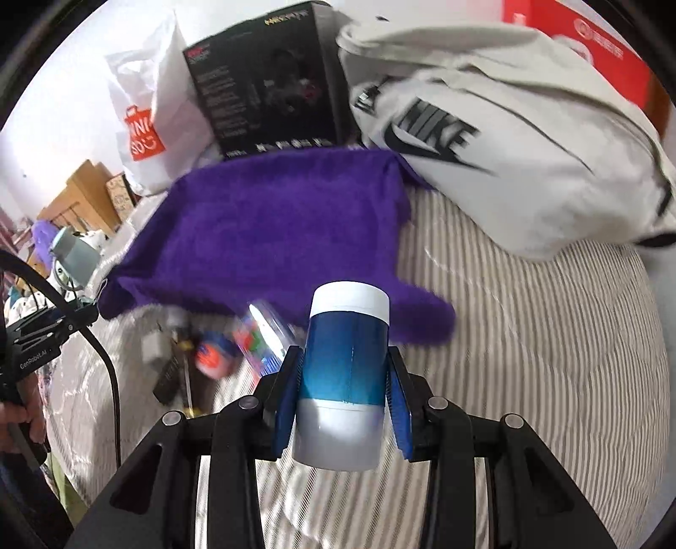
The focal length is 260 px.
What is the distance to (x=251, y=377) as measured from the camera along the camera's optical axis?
0.190m

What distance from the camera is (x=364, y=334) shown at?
0.315ft

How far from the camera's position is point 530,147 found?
135 mm

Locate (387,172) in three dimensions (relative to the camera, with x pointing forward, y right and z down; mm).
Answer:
(252, 46, -120)

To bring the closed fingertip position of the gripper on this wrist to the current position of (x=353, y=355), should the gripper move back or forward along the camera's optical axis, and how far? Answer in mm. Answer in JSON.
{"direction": "back", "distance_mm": 38}

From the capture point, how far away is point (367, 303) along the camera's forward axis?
0.102 m

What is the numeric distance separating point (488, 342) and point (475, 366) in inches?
0.87

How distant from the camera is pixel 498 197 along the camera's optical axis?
182 mm

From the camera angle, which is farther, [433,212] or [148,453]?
[433,212]

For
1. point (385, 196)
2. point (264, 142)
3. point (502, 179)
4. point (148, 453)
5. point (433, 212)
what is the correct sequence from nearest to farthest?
point (148, 453) → point (502, 179) → point (385, 196) → point (433, 212) → point (264, 142)

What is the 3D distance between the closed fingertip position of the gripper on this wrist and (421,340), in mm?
75

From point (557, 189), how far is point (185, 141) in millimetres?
487

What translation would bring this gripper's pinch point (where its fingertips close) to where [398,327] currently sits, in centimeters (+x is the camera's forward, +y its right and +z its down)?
(4.4, 3.6, -0.9)

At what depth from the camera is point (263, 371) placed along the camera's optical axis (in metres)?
0.161

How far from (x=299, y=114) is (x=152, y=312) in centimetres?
32.2

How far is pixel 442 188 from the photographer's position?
9.55 inches

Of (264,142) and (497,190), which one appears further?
(264,142)

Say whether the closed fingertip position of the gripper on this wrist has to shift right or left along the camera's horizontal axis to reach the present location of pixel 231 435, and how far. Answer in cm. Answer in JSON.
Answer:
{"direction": "left", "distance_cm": 3.2}

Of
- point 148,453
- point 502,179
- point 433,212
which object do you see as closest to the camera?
point 148,453

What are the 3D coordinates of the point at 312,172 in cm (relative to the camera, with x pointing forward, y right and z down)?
(29.8, -3.8, -14.2)

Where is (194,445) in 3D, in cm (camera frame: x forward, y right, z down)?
(5.9, -4.6, 4.9)

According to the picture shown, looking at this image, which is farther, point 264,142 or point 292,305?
point 264,142

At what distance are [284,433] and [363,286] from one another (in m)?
0.063

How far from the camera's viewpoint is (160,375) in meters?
0.187

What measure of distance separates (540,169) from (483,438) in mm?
182

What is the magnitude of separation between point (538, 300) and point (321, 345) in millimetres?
203

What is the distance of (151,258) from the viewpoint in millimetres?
273
